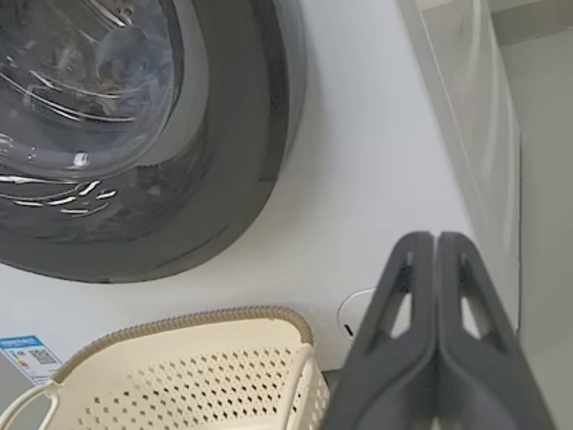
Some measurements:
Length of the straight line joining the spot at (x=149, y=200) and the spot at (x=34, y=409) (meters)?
0.258 m.
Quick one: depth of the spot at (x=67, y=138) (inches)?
25.0 in.
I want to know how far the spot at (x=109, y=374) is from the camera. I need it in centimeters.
71.6 cm.
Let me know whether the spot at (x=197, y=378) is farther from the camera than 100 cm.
No.
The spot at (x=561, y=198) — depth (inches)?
30.3 in.
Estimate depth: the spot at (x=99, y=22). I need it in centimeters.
64.3 cm.
